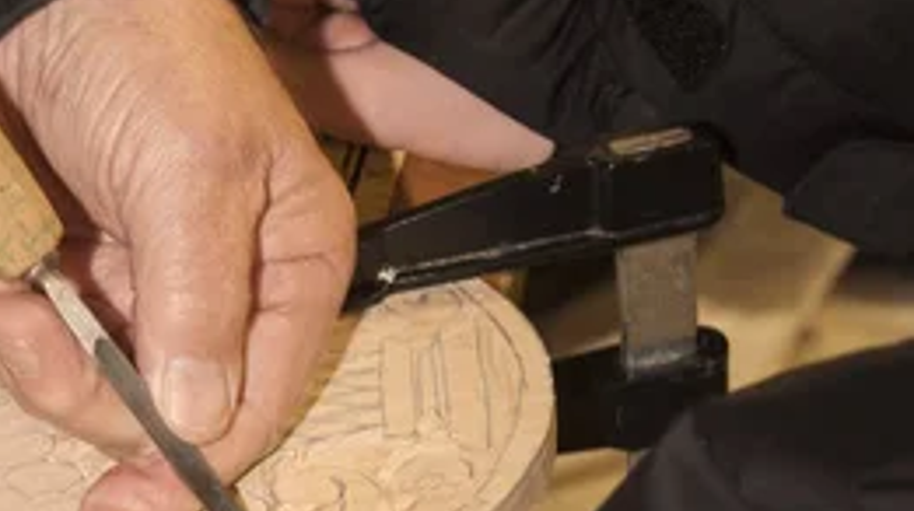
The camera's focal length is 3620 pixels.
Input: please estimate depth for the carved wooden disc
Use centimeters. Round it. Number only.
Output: 86
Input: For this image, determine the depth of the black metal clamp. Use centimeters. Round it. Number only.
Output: 91
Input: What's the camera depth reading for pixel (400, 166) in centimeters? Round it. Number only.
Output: 101
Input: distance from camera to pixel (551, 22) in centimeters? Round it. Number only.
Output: 100
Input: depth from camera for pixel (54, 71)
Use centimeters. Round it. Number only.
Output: 92
